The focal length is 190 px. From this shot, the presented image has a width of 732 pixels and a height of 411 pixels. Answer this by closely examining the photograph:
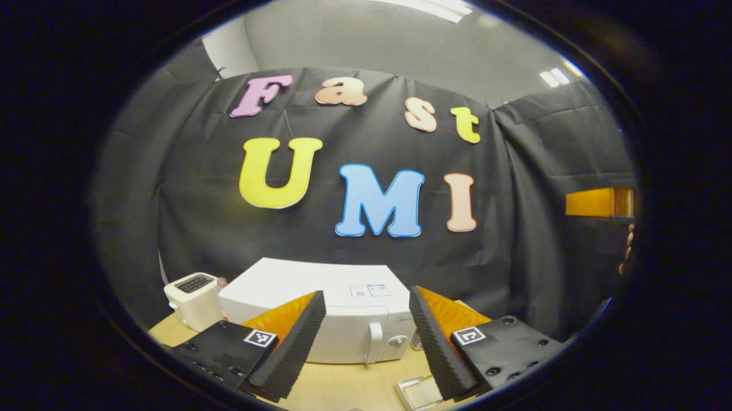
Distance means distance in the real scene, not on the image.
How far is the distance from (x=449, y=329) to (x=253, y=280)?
0.451 metres

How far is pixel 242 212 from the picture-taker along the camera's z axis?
23.65 inches

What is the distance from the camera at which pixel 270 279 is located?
39.0 centimetres

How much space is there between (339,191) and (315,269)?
35.0 centimetres

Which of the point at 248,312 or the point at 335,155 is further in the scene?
the point at 335,155

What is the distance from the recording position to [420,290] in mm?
137

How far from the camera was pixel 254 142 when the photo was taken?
633 mm

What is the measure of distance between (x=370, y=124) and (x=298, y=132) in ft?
1.064

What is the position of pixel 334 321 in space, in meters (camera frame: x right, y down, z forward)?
(-0.061, 0.242, 0.284)

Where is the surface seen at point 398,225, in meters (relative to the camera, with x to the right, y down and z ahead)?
(0.135, 0.076, 0.739)

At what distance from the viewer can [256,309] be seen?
25.1 centimetres

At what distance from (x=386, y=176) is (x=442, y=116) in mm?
556

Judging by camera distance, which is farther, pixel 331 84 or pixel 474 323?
pixel 331 84

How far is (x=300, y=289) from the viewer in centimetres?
36.1

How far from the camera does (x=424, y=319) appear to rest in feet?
0.309

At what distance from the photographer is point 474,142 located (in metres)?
0.854
